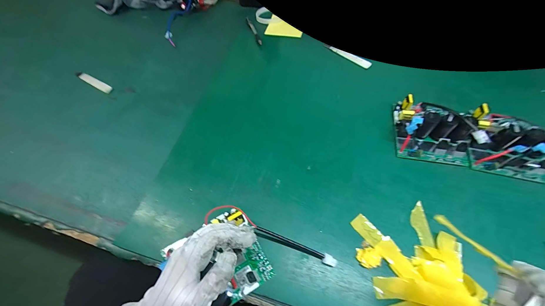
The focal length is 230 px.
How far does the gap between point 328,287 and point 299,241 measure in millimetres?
74

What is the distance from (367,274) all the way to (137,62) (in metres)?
0.76

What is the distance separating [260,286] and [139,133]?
38.9 centimetres

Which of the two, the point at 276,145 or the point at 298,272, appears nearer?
the point at 298,272

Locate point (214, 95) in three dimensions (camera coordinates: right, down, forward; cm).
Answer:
(-13.2, -13.2, 53.0)

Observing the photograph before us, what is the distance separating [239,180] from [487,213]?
420 mm

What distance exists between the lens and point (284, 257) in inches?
14.05

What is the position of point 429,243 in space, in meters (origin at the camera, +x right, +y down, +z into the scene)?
(0.243, 0.140, 0.360)

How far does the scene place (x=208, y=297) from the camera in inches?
8.67

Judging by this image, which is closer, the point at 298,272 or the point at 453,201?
the point at 298,272

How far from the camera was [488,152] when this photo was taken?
17.18 inches

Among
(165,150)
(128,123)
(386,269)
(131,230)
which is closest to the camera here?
(386,269)

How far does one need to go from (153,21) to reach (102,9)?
0.654ft

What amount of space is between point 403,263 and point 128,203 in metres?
0.46

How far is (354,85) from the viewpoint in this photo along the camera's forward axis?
588mm

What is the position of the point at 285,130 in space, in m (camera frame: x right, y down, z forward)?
(0.029, -0.050, 0.512)

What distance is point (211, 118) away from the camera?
49.6 cm

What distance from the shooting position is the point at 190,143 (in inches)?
18.28

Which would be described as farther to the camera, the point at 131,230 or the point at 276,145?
the point at 276,145

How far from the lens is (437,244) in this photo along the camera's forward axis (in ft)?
1.16

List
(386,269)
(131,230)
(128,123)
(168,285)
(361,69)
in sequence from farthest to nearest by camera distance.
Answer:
(361,69) → (128,123) → (131,230) → (386,269) → (168,285)

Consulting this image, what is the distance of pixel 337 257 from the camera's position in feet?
1.17

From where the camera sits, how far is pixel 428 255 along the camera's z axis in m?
0.34
